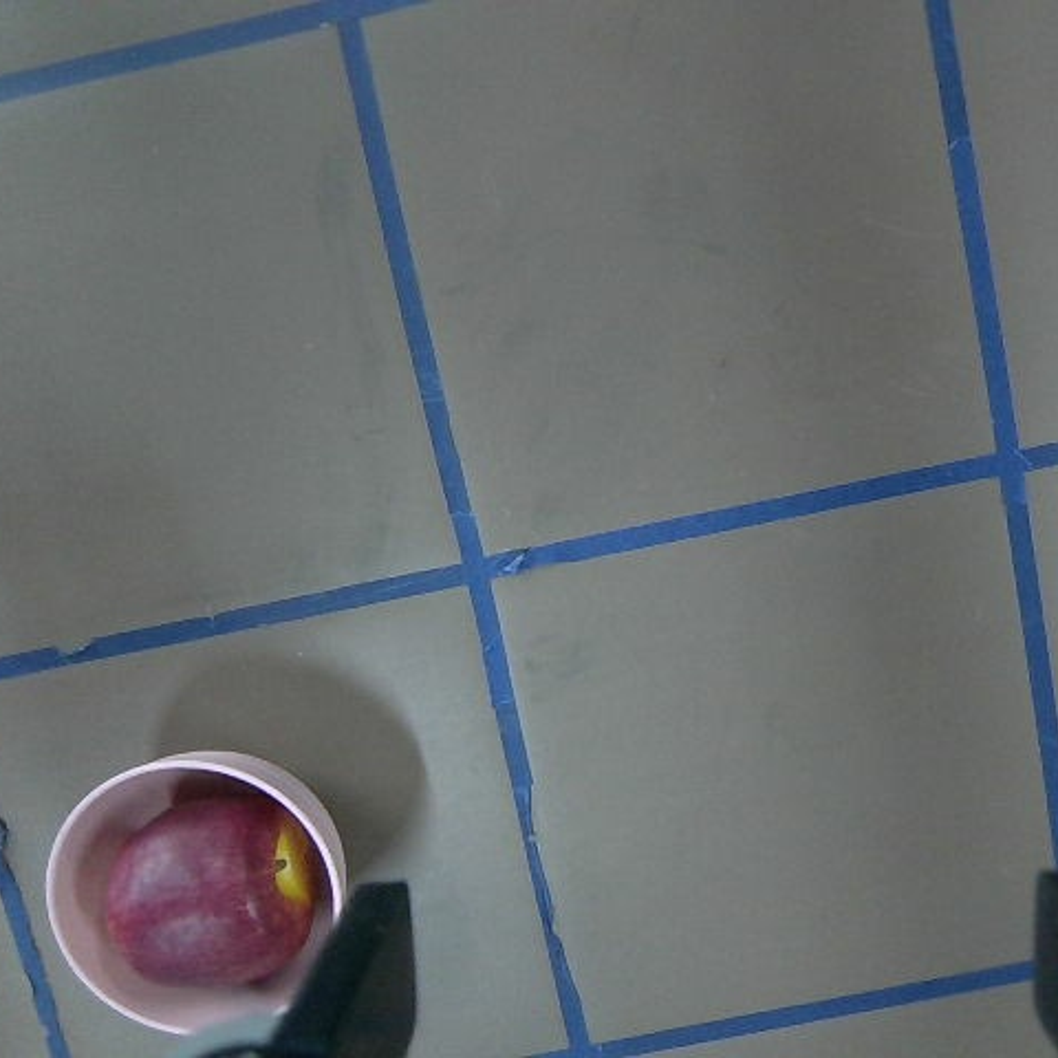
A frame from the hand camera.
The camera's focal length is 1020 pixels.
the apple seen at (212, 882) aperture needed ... 81 mm
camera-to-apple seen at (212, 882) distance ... 412 mm
